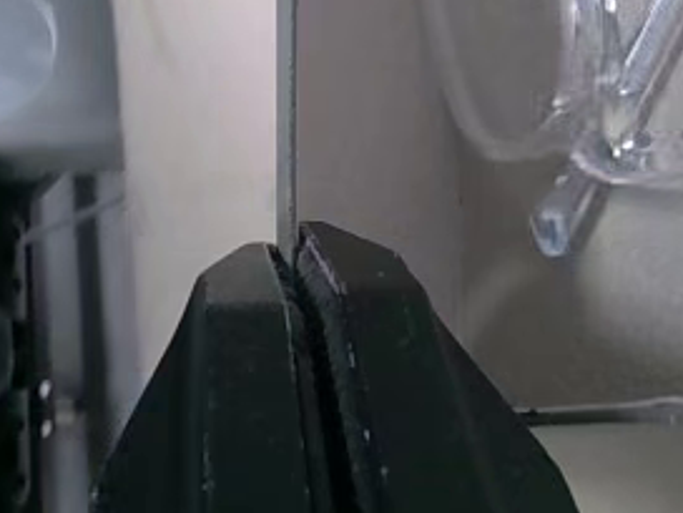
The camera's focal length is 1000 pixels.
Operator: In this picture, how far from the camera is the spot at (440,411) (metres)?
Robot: 0.067
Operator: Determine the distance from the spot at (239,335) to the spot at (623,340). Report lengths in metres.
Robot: 0.060
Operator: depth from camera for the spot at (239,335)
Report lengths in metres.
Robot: 0.071
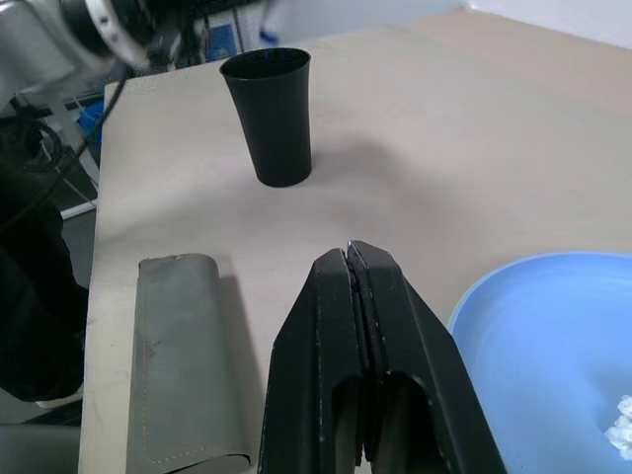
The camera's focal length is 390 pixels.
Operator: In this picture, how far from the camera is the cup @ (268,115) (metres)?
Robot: 0.331
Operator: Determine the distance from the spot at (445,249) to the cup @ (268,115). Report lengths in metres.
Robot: 0.183
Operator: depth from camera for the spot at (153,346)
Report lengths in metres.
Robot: 0.235
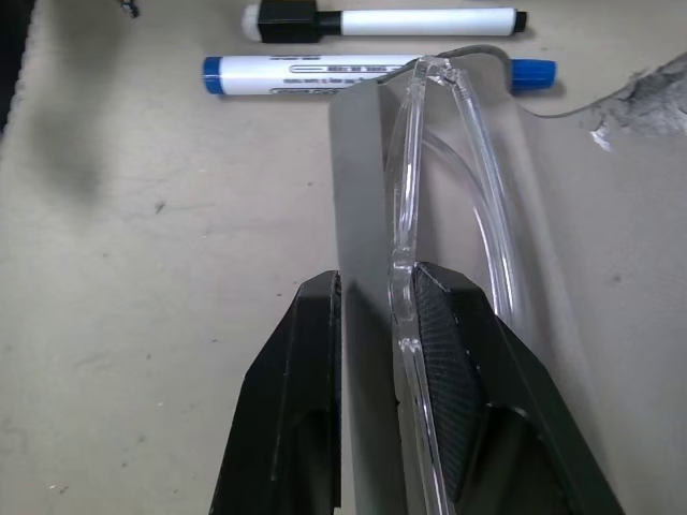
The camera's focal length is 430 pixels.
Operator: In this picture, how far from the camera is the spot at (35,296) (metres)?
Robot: 0.142
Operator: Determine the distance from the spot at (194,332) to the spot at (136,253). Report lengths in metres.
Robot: 0.036
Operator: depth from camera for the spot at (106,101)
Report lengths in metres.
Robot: 0.165
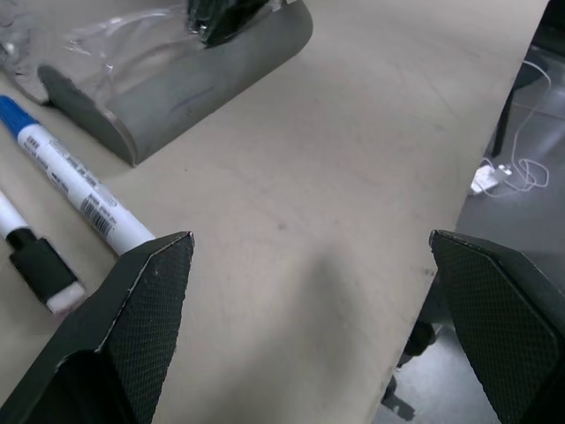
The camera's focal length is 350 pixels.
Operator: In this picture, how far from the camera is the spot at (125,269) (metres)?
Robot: 0.071
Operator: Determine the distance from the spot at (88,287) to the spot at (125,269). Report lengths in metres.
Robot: 0.047
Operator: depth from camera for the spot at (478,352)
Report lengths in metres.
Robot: 0.077
